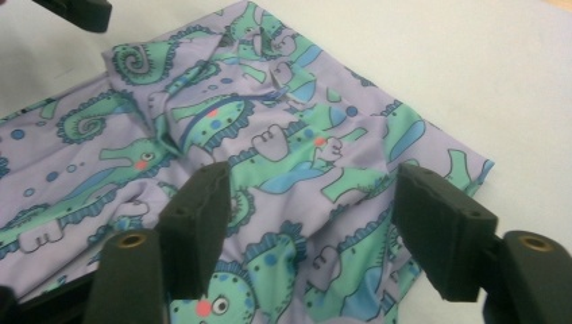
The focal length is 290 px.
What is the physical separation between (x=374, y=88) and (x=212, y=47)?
13.7 cm

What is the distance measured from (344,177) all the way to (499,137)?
0.125 m

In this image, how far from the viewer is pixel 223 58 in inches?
9.47

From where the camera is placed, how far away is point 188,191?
7.9 cm

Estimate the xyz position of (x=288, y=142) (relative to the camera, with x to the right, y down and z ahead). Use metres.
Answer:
(0.002, -0.013, 0.194)

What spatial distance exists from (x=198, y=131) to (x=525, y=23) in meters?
0.310

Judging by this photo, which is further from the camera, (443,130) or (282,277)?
(443,130)

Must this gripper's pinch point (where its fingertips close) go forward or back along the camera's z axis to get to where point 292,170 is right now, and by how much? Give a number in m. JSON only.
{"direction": "forward", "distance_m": 0.070}

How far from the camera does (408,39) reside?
0.873 feet

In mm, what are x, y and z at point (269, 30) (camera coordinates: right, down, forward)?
(-16, -130, 289)

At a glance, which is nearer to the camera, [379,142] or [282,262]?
[282,262]

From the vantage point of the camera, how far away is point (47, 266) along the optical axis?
0.530 feet

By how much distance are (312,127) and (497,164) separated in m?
0.128

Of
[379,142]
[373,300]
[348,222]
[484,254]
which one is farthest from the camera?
[379,142]

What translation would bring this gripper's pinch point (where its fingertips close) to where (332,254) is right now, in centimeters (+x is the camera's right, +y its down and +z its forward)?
(1.7, 4.4, 4.8)

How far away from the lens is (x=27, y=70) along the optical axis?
27.7cm

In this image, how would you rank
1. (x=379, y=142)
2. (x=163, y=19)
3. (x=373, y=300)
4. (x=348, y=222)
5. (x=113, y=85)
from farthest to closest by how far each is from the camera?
(x=163, y=19) > (x=113, y=85) > (x=379, y=142) > (x=348, y=222) > (x=373, y=300)

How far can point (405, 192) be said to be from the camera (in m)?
0.093

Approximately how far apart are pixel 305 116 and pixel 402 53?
119 millimetres

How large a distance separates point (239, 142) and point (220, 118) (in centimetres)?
2.1

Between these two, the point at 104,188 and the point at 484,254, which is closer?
the point at 484,254

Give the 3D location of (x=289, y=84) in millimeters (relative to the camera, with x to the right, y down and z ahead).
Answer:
(3, -64, 243)

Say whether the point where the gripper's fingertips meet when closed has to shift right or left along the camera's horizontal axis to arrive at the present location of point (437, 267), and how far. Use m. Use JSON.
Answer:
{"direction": "right", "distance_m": 0.031}

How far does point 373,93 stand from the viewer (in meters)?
0.230

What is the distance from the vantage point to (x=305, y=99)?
9.07 inches

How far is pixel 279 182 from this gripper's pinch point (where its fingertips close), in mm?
67

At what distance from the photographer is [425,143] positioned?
0.633 feet
